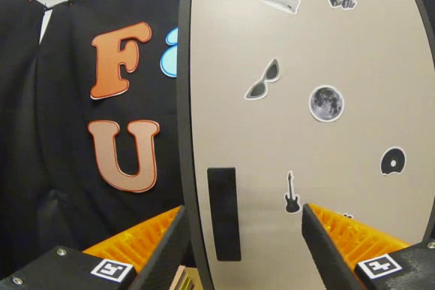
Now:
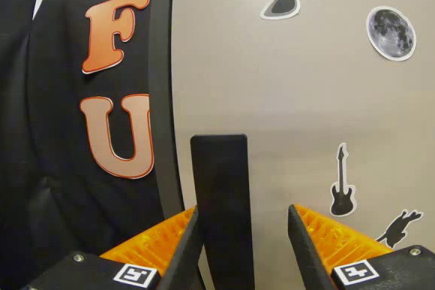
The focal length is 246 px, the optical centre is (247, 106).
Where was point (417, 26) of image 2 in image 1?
[346, 96]
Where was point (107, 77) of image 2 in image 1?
[114, 103]
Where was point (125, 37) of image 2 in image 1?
[130, 68]
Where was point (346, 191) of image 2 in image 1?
[294, 198]
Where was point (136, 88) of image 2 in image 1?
[141, 114]
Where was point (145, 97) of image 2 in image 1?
[149, 123]
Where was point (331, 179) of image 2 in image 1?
[284, 191]
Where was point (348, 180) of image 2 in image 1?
[295, 191]
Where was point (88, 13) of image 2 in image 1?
[94, 41]
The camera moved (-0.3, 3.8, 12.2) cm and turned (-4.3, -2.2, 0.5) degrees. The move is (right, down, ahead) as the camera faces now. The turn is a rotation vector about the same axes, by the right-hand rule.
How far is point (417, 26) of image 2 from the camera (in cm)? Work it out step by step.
Same point in image 1: (346, 96)
Lens distortion: too large to triangulate
Depth by eye: about 14.8 cm
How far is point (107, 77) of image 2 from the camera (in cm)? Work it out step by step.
Same point in image 1: (114, 103)
Lens distortion: too large to triangulate
Depth by eye: about 71.1 cm
